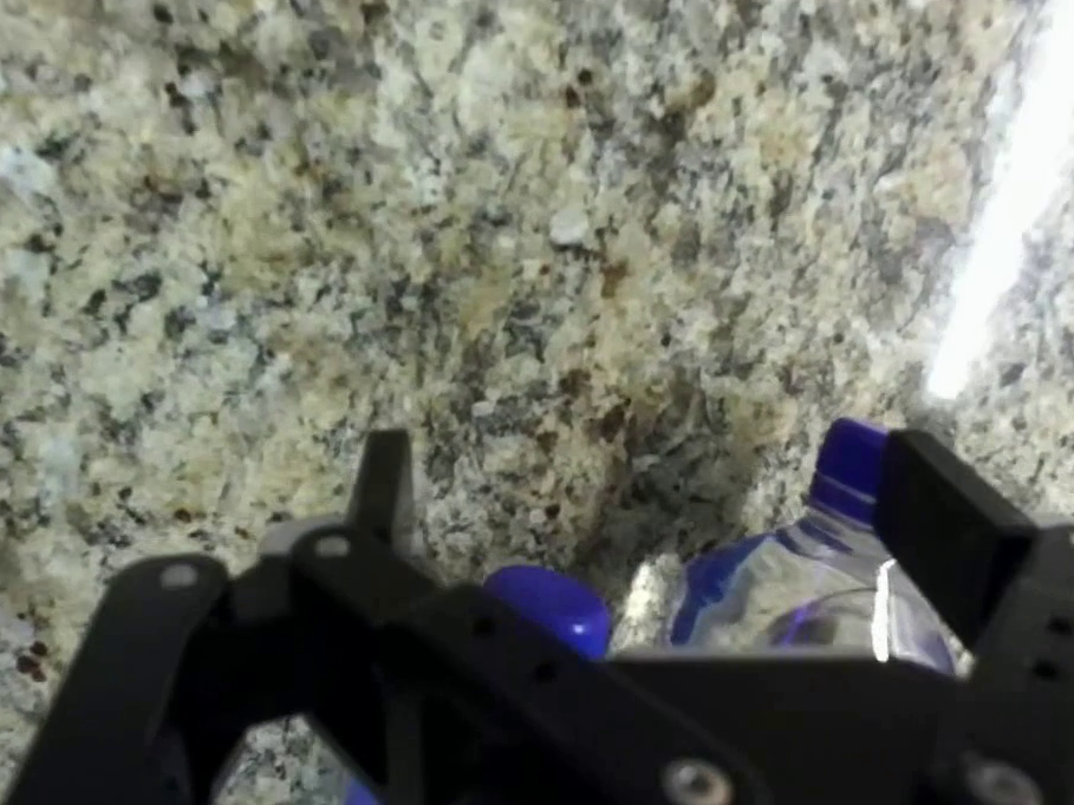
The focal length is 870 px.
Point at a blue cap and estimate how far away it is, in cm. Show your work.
Position in the image: (847, 466)
Endpoints: (838, 513), (860, 422)
Apparent size = sqrt((860 - 838)^2 + (513 - 422)^2) = 94 px
True size: about 2.2 cm
Depth = focal length * true size / apparent size = 870 * 2.2 / 94 = 20.4 cm
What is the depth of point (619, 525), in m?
0.24
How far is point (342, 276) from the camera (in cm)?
20.4
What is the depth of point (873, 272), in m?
0.23
